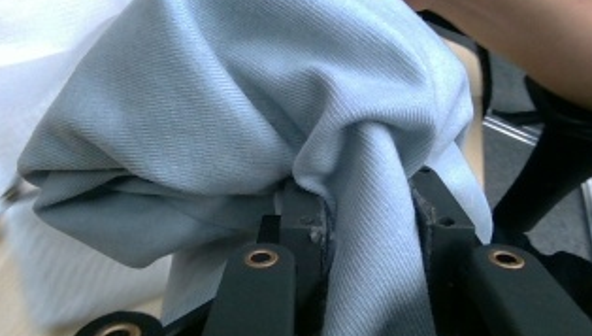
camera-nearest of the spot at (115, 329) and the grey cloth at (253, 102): spot at (115, 329)
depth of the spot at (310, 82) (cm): 9
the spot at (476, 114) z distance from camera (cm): 40
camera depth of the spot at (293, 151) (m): 0.10
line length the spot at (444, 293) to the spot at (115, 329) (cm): 6
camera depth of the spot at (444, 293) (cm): 8
